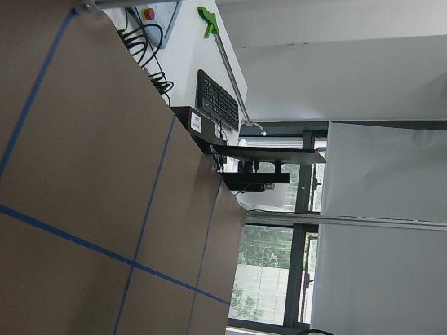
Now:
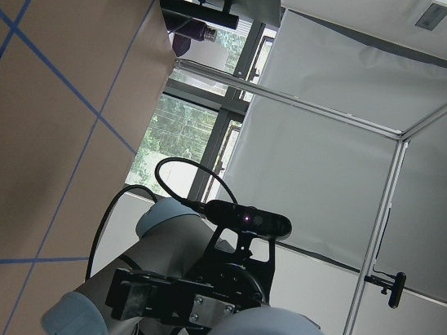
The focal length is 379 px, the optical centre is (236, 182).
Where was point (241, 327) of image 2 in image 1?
out of view
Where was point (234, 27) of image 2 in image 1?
[287, 181]
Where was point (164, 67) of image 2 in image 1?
[238, 223]
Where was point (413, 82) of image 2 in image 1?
out of view
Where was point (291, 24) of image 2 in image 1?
[338, 133]
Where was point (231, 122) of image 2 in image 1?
[307, 234]
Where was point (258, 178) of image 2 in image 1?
[349, 284]
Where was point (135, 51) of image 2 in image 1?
[214, 225]
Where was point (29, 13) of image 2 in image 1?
[141, 247]
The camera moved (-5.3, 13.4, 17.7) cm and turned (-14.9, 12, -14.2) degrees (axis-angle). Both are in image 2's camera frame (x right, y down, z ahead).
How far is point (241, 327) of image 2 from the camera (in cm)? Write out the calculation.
Match in image 1: out of view, so can't triangulate
Depth ~ 21.8 cm
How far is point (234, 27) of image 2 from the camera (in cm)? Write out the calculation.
Match in image 1: (287, 181)
Lens distortion: small
With the camera's turn undone = (287, 181) rotated by (14.9, -12, 14.2) degrees = (219, 84)
Shift in y = 84 - 27 = 57 px
Pixels from centre = 84 - 182 = -98 px
Depth = (focal length * move down - pixels from centre * move ahead) / shift = (379 * 13.4 - (-98) * 17.7) / 57 = (5078.6 - (-1734.6)) / 57 = 6813.2 / 57 = 119.5 cm
